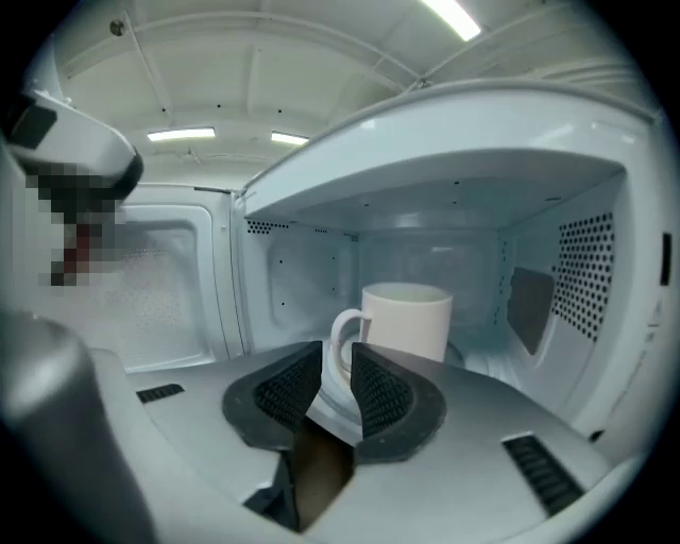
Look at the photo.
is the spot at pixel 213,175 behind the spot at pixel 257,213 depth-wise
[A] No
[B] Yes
[B] Yes
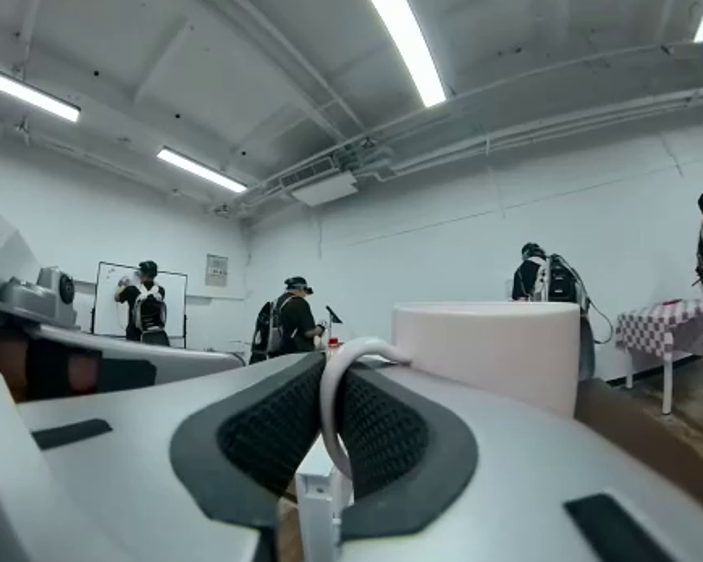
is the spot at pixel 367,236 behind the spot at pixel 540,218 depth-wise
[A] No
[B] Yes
[B] Yes
